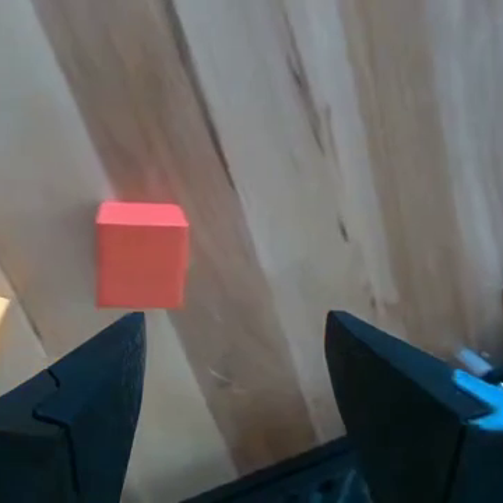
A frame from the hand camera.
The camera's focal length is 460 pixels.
How far to the side of the end effector does the orange block at (x=140, y=228) lie (millimeters)? A rough figure will do. Format: JSON Use signs: + is right.
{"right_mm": -28}
If the hand keeps moving straight where it points, how far until the fingertips are level with the orange block at (x=140, y=228) (millimeters)? A rough figure will do. Format: JSON
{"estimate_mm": 40}
In the gripper's own frame, where vertically is the orange block at (x=140, y=228) compared with the gripper's line of pointing (millimeters)? A rough figure will do. Format: JSON Count down as positive.
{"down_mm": -13}
